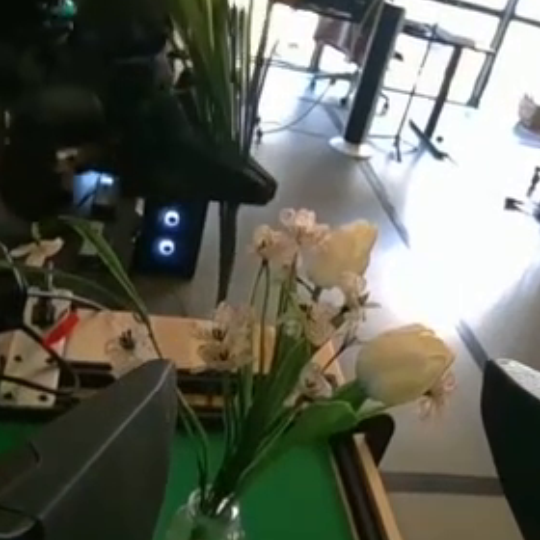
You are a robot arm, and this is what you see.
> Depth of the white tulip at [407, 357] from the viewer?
The white tulip at [407, 357] lies at roughly 27.5cm from the camera.
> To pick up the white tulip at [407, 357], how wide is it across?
The white tulip at [407, 357] is approximately 4.2cm in width.
